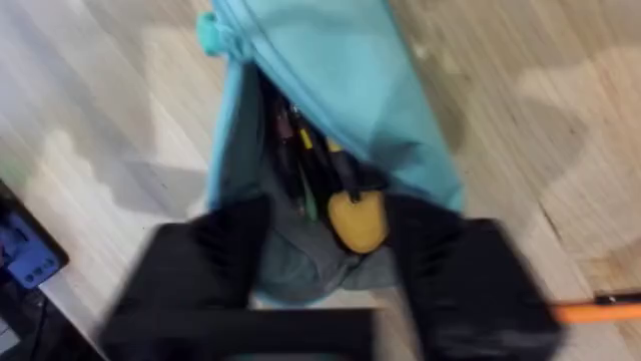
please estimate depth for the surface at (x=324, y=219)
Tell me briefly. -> The camera is 9.6 inches from the surface at (x=324, y=219).
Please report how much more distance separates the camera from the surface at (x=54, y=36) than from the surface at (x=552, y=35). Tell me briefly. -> 3.0 inches more distance.
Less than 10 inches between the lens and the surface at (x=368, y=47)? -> yes
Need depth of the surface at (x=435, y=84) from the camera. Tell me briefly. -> It's roughly 8.6 inches from the lens.
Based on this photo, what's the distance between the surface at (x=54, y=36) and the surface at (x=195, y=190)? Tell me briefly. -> It comes to 6.0 inches.
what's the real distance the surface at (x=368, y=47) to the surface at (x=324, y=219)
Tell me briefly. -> Roughly 4.4 inches.
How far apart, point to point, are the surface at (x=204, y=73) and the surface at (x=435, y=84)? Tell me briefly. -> About 6.0 inches, straight-line.
